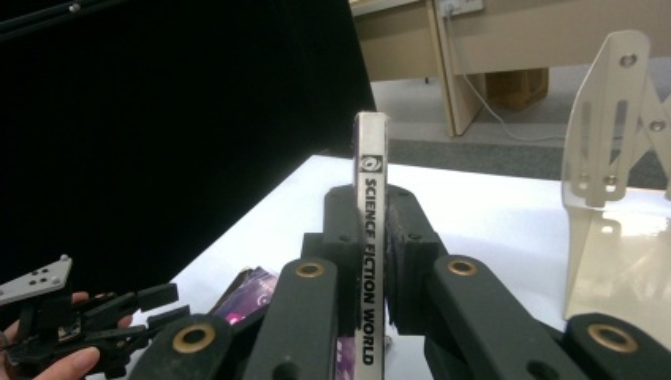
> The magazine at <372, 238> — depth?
9 centimetres
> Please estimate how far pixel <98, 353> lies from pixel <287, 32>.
138 centimetres
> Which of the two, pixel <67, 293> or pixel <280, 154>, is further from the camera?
pixel <280, 154>
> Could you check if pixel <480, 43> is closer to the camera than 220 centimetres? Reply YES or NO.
YES
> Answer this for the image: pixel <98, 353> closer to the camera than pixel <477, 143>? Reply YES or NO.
YES
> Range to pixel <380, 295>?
9 centimetres
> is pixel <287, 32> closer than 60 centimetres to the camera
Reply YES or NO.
NO
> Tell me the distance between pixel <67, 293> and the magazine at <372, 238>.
35 centimetres
